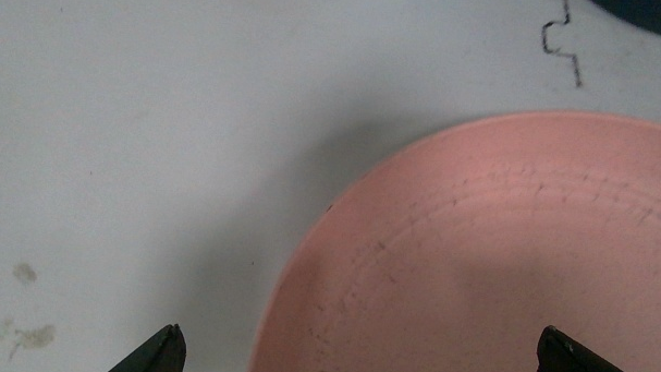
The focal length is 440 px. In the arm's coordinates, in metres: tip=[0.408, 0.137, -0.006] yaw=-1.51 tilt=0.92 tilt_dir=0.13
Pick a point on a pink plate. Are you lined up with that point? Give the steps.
Pink plate: pixel (476, 320)
Where the gripper would land, going straight down: (347, 363)
Error right in the picture ≈ 0.050 m
Error up in the picture ≈ 0.016 m
Picture right, in the arm's axes = (cos(yaw), sin(yaw)) = (cos(-1.51), sin(-1.51)) = (0.061, -0.998)
Picture up, in the arm's axes = (-sin(yaw), cos(yaw)) = (0.998, 0.061)
Move = error right × picture right + error up × picture up = 0.050 × (0.061, -0.998) + 0.016 × (0.998, 0.061) = (0.019, -0.049) m
Target = tip + move = (0.408, 0.137) + (0.019, -0.049) = (0.427, 0.088) m
Distance to move = √(0.019² + (-0.049)²) = 0.053 m
Lined up (within 0.02 m)? 0.053 ≥ 0.02, so no
